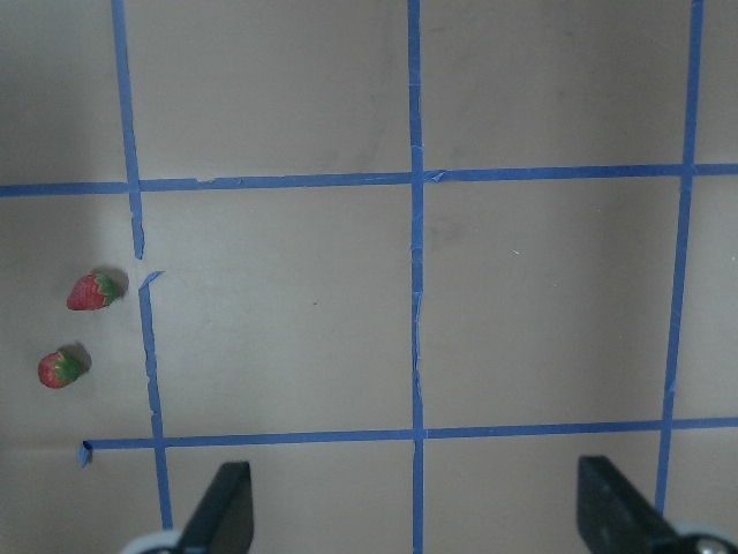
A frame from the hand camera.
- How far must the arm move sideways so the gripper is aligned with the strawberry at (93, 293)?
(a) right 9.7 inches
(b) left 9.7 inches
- b
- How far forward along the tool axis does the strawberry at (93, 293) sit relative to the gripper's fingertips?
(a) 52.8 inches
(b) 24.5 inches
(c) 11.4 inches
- c
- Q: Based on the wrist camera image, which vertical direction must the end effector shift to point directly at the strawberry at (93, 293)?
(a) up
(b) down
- a
